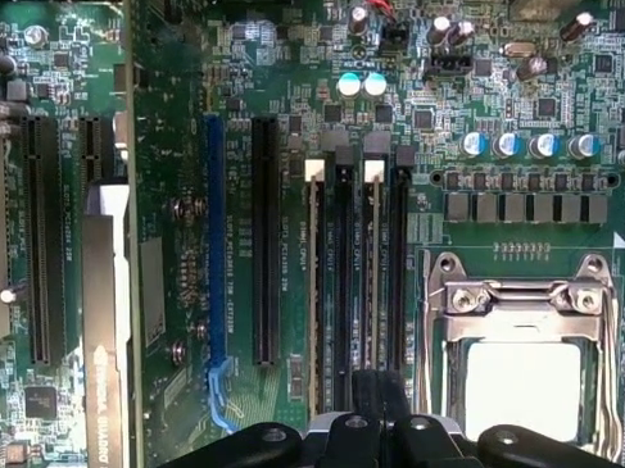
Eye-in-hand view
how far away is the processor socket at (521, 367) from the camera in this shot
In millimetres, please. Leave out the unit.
182
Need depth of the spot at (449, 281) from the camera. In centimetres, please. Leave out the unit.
18.6
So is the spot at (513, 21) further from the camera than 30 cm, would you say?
No
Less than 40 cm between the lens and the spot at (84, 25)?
Yes
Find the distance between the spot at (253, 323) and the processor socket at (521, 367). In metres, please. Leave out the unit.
0.101
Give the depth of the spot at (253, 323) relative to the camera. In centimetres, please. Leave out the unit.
19.1
